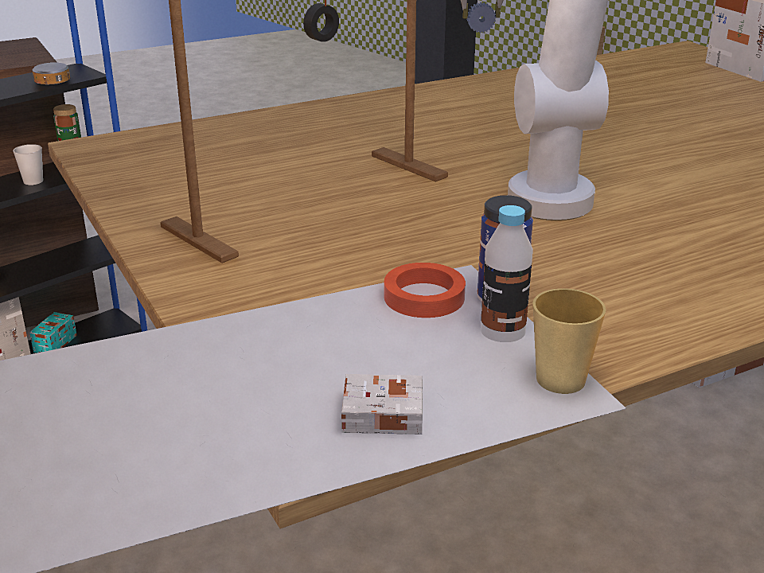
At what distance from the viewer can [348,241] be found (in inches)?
56.01

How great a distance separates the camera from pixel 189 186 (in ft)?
4.487

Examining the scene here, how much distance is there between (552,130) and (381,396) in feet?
1.974

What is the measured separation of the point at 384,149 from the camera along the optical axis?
1721 millimetres

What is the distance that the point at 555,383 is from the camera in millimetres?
1079

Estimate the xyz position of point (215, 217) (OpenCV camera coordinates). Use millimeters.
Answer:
(-260, -107, 1494)

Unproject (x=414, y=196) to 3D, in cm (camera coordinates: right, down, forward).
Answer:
(5.3, -14.6, 156.6)

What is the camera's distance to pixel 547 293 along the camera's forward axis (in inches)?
42.87

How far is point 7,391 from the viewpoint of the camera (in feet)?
3.563

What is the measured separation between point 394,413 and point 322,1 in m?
4.868

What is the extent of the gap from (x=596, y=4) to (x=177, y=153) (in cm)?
79.6

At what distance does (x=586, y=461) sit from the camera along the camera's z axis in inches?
89.23

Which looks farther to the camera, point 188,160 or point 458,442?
point 188,160

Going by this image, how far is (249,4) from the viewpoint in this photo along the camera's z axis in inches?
238.52

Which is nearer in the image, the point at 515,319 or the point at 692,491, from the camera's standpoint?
the point at 515,319

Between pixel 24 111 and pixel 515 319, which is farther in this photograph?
pixel 24 111

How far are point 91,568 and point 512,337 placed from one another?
120.7cm
